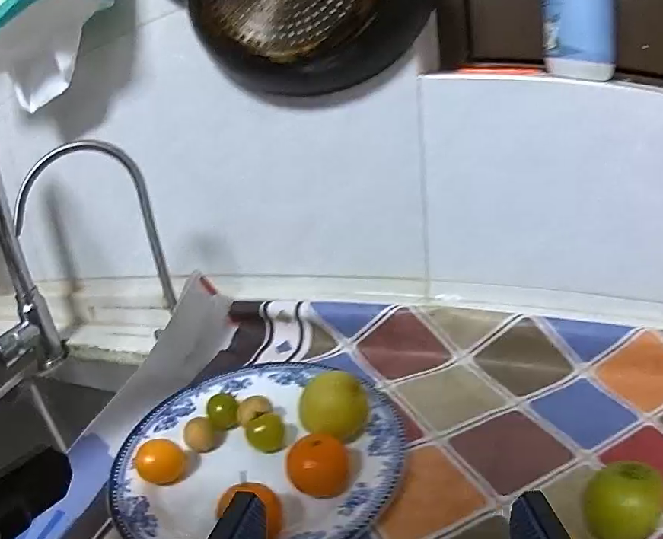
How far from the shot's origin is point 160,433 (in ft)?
1.134

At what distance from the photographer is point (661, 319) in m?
0.334

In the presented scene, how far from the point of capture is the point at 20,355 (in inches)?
20.00

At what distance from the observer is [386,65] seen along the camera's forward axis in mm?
362

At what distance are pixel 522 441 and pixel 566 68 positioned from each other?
29.9 centimetres

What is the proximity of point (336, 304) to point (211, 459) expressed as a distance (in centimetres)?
18.6

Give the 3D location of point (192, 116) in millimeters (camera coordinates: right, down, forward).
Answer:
(-144, -161, 453)

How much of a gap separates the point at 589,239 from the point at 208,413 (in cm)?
34.4

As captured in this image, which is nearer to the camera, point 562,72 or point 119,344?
point 562,72

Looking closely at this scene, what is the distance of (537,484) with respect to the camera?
0.256 meters

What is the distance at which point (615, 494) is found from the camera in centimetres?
19.4

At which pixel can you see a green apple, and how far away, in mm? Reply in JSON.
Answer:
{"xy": [623, 501], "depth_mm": 189}

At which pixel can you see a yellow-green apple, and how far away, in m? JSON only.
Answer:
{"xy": [333, 404], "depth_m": 0.307}

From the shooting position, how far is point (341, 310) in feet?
1.433

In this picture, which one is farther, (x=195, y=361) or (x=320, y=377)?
(x=195, y=361)

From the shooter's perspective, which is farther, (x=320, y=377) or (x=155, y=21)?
(x=155, y=21)

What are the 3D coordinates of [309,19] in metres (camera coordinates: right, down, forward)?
(-0.022, -0.199, 0.334)

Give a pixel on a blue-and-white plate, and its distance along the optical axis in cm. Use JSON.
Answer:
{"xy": [385, 465], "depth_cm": 28.1}

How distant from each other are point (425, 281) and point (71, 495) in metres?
0.362

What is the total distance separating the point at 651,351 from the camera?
325 millimetres
